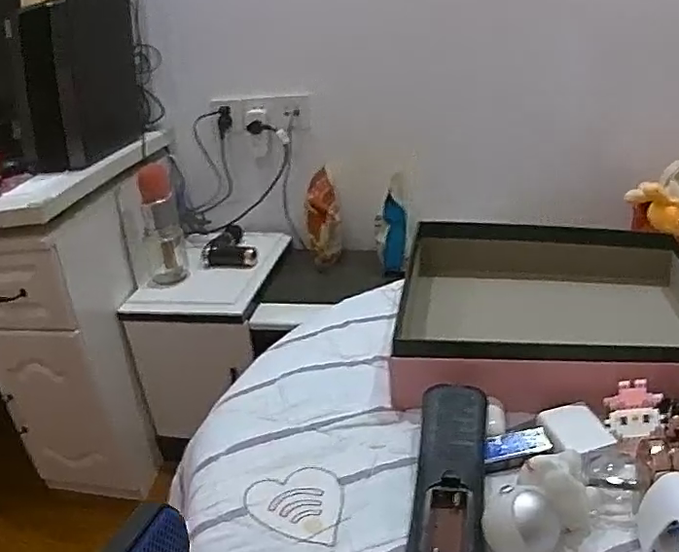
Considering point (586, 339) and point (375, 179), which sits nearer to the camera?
point (586, 339)

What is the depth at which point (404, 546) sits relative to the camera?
0.32 metres

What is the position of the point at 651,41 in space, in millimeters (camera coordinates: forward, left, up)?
(1158, -683, 555)

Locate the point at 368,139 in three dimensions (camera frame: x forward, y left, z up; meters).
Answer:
(1.396, -0.062, 0.322)

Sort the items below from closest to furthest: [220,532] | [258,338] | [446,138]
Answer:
[220,532], [258,338], [446,138]

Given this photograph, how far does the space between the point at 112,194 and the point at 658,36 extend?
1253 mm

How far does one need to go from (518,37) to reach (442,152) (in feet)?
1.07

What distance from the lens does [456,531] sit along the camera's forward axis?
1.039ft

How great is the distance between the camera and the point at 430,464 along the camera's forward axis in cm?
35.7

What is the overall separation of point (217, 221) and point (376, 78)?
1.806 feet

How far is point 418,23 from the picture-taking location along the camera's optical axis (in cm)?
125.9

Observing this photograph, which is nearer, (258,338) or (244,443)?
(244,443)

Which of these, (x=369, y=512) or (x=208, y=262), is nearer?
(x=369, y=512)

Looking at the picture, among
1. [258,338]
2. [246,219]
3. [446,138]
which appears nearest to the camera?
[258,338]

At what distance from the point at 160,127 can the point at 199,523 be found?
129.4cm

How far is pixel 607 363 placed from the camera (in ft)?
1.30

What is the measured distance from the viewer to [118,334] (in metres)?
1.25

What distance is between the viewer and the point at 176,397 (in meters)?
1.33

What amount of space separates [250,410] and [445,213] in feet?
3.51

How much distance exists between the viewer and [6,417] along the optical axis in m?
1.64

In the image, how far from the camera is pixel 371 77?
133.3 centimetres

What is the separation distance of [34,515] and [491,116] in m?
1.47

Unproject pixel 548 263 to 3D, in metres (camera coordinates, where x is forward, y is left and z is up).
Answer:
(0.609, -0.220, 0.016)
